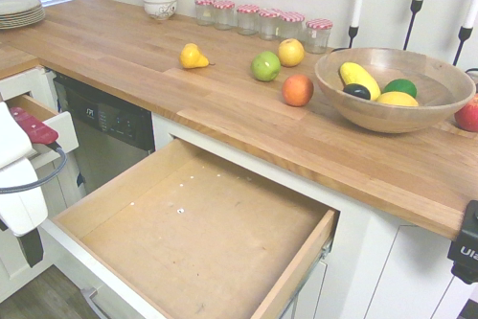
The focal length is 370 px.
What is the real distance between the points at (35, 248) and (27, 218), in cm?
10.2
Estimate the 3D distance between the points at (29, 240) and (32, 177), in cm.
11.6
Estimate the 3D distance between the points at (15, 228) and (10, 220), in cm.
1.2
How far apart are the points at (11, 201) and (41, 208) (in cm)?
3.3
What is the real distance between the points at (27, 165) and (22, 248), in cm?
13.5
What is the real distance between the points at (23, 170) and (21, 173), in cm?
0.4
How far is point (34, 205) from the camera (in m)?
0.383
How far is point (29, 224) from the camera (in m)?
0.384
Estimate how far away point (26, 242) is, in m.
0.443
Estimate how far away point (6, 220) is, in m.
0.367
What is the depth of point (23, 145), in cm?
36.6
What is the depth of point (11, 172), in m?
0.364
